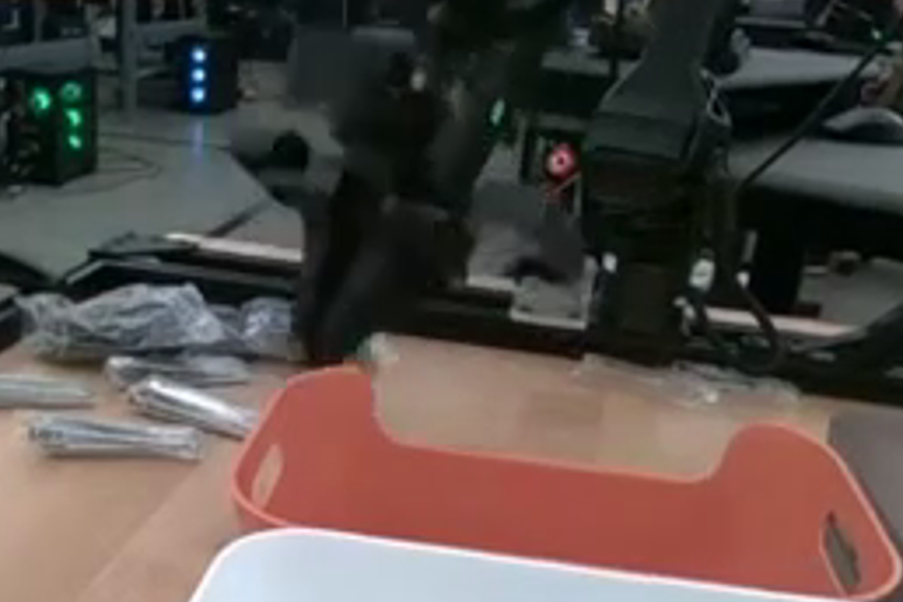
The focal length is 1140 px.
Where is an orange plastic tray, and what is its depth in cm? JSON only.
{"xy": [764, 526], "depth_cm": 43.2}
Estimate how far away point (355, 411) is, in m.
0.451
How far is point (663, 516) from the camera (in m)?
0.461
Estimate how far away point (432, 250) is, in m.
0.487
